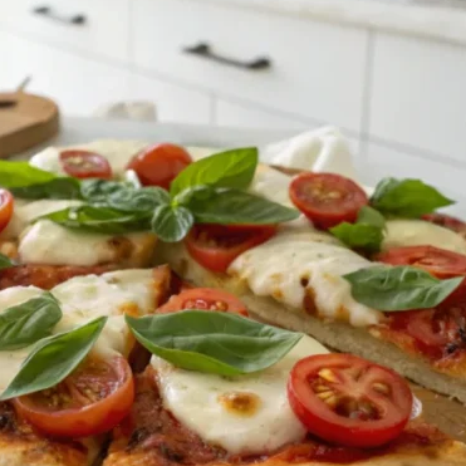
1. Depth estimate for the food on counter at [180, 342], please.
about 60.1 cm
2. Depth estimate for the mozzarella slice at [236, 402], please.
about 58.3 cm
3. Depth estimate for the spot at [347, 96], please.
about 114.2 cm
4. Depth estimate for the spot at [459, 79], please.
about 104.8 cm
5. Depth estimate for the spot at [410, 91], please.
about 108.8 cm
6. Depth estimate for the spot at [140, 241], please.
about 71.4 cm
